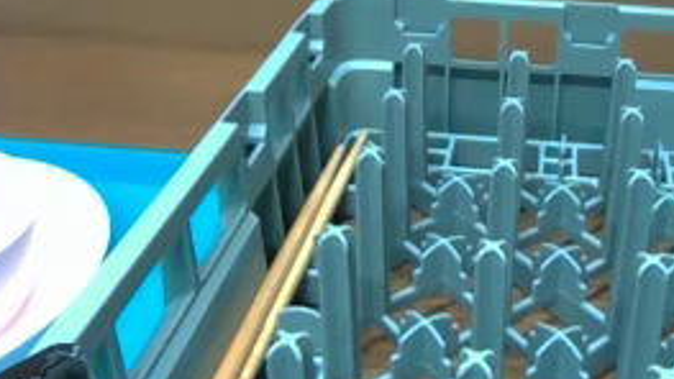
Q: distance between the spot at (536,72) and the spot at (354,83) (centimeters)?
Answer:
10.2 centimeters.
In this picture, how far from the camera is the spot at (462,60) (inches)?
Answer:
18.3 inches.
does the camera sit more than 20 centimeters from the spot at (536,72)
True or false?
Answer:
True.
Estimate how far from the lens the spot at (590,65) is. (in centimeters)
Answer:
43.7 centimeters.
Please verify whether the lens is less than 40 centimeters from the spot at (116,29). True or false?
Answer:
False.
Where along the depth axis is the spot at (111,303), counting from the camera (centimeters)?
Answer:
25.4 centimeters.
